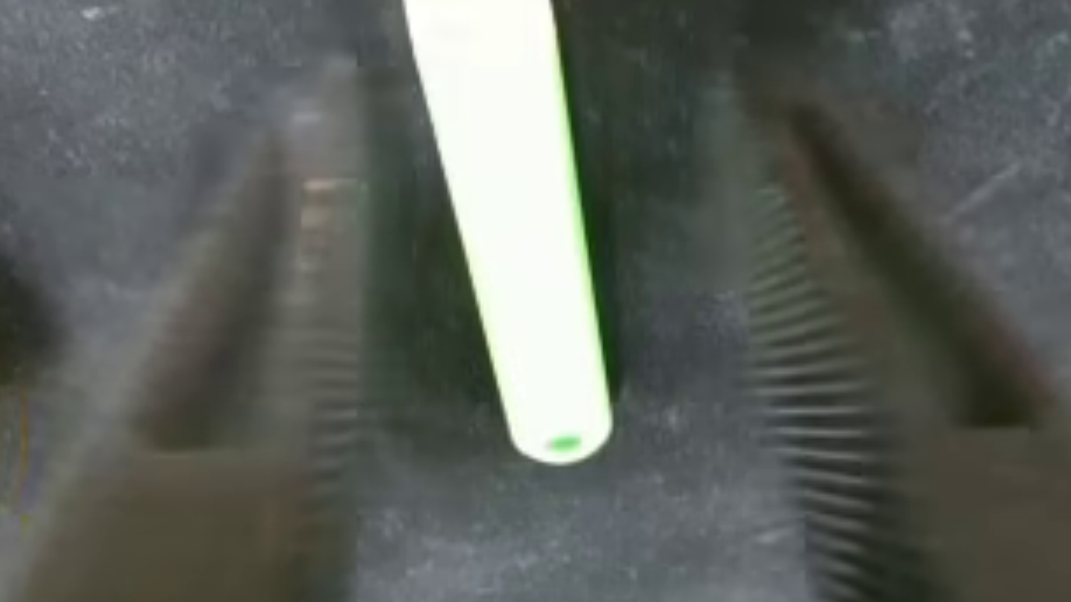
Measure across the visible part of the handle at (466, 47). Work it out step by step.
Actual size ≈ 1.4 cm
Opposite edges: (418, 56), (549, 32)
Size in the image = √((549 − 418)² + (56 − 32)²) = 133 px
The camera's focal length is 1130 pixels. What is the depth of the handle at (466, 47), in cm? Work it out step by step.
Distance = focal length × actual size / size in the image = 1130 × 1.4 / 133 = 11.9 cm
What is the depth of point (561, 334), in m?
0.144
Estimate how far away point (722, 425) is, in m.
0.170
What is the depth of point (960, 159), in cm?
13.9
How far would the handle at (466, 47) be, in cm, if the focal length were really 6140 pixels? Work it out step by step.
Distance = focal length × actual size / size in the image = 6140 × 1.4 / 133 = 64.6 cm
